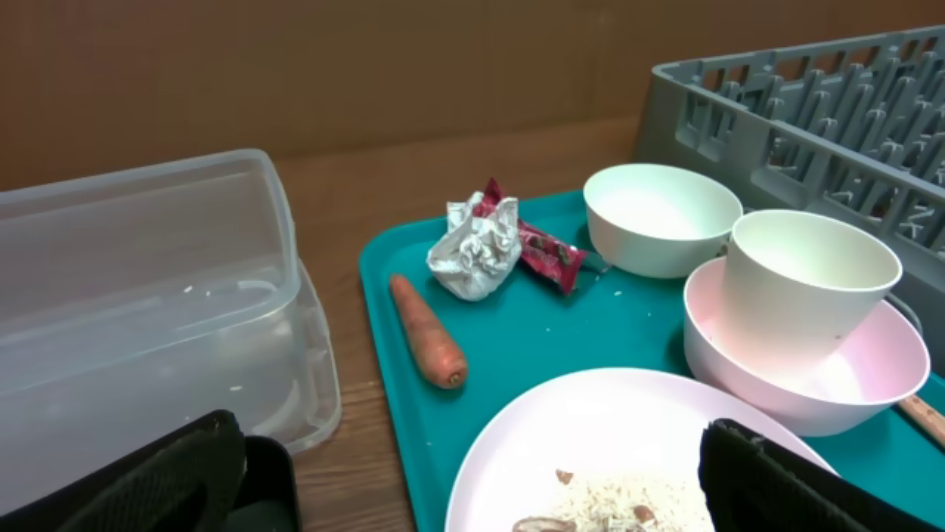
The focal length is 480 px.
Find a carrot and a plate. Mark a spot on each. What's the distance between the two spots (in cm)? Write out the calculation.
Carrot: pixel (437, 355), depth ≈ 28.9 cm
Plate: pixel (606, 421), depth ≈ 26.5 cm
Offset in the image plane ≈ 10.1 cm
Depth offset = 28.9 - 26.5 = 2.4 cm
Total distance = √(offset in the image plane² + depth offset²) = √(10.1² + 2.4²) = 10.4 cm
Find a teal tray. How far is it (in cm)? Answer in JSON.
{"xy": [533, 337], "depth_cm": 33.0}
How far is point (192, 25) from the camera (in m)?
0.483
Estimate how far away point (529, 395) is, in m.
0.266
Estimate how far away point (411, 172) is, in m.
0.544
